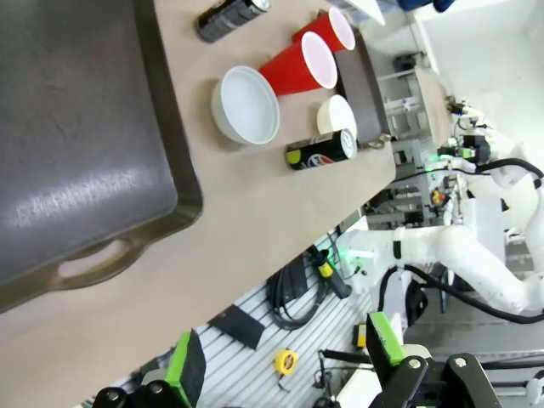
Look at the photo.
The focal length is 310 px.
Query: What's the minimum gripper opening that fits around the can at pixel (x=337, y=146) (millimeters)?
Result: approximately 44 millimeters
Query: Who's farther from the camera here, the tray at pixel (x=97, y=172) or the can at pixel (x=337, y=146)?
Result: the can
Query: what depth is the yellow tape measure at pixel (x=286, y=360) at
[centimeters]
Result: approximately 67.3 centimeters
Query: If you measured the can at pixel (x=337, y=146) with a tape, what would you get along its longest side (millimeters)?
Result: approximately 118 millimeters
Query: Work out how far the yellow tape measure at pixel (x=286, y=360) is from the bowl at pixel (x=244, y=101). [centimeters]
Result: approximately 57.5 centimeters
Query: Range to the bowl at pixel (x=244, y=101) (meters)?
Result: approximately 0.435 meters
